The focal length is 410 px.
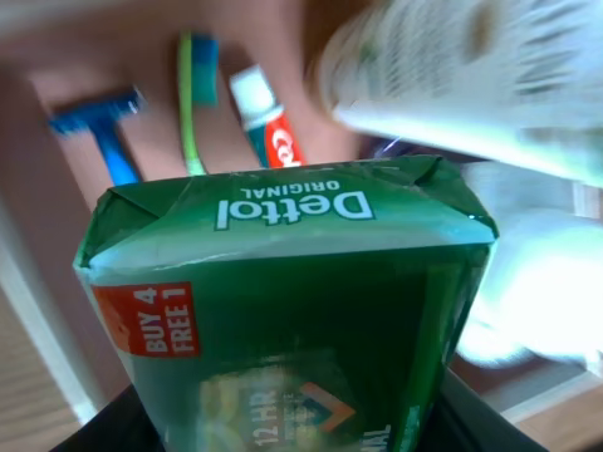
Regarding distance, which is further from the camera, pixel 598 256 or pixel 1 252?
pixel 1 252

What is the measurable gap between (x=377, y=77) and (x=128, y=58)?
4.73 inches

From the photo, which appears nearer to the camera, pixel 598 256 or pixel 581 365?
pixel 598 256

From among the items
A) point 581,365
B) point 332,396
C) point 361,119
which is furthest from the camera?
point 581,365

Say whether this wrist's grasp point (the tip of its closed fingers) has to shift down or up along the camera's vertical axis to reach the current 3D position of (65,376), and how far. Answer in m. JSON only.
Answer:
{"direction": "down", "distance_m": 0.048}

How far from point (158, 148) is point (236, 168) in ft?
0.131

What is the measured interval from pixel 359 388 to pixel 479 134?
7.4 cm

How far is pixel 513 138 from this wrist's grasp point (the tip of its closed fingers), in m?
0.077

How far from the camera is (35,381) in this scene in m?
0.210

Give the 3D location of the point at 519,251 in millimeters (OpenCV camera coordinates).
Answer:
(70, 8, 135)

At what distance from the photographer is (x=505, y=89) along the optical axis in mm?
93

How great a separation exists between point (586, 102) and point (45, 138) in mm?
203

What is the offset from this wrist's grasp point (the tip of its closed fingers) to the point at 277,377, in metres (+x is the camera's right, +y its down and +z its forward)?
(0.002, -0.012, -0.037)

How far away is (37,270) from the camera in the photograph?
7.76 inches

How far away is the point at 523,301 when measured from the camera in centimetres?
13.7

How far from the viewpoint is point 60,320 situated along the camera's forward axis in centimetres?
20.6

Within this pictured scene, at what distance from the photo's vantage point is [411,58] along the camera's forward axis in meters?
0.118

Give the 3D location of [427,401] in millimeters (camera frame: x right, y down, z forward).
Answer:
(20, 27, 65)

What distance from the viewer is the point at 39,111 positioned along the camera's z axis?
18.1cm

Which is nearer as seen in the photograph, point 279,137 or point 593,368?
point 279,137

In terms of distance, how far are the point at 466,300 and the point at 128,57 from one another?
189mm

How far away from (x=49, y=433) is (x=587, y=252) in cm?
27.0

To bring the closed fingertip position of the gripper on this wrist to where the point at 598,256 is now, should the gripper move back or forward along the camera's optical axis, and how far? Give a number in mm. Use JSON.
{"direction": "forward", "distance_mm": 41}

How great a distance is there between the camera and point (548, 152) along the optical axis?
0.092m

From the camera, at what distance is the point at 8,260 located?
192mm

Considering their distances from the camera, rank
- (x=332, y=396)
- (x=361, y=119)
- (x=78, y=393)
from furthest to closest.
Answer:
(x=78, y=393) → (x=361, y=119) → (x=332, y=396)

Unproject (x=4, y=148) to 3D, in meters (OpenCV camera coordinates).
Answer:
(-0.138, -0.036, 0.180)
